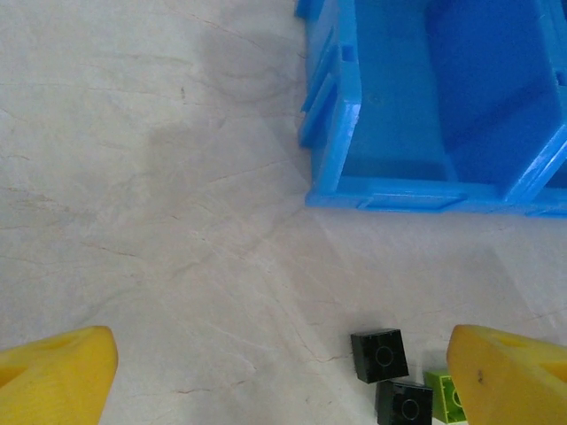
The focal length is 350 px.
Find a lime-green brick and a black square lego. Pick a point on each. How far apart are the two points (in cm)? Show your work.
Lime-green brick: pixel (447, 409), depth ~ 24.5 cm
Black square lego: pixel (378, 353), depth ~ 24.4 cm
Gap in the image plane ~ 6.4 cm
Depth gap = 24.5 - 24.4 = 0.1 cm
Straight-line distance = sqrt(gap in the image plane**2 + depth gap**2) = sqrt(6.4**2 + 0.1**2) = 6.4 cm
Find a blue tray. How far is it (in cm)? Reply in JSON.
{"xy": [436, 105], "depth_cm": 33.1}
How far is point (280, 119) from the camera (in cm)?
30.2
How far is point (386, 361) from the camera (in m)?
0.244
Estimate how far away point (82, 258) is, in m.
0.246
